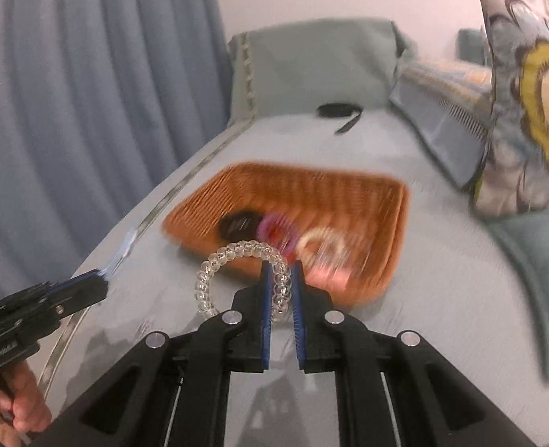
[request] From this vantage point, how far off is the point at 276,93 in meters?
[reply] Estimated at 0.997 meters.
[request] From this vantage point, how far off is the point at 427,62 in meters?
[reply] 0.607 meters.
[request] Would you say the point at 165,296 lies more than 0.67 meters from where the camera is?
[reply] No.
[request] How far back from the lens is the point at 399,368 in meters?
[reply] I'd estimate 0.059 meters.
[request] In terms of depth, which comes first from the camera: the point at 461,102 or the point at 365,223?
[reply] The point at 365,223 is closer to the camera.
[request] How long would a straight line from the point at 427,62 to the point at 399,368 be in meters?
[reply] About 0.961 meters, straight-line.
[request] How far is the point at 416,275 away from the point at 276,93 in meters?
[reply] Looks like 1.001 meters.
[request] How long would a straight line from the point at 165,296 to the point at 461,102 be in meters?
[reply] 0.643 meters or so.
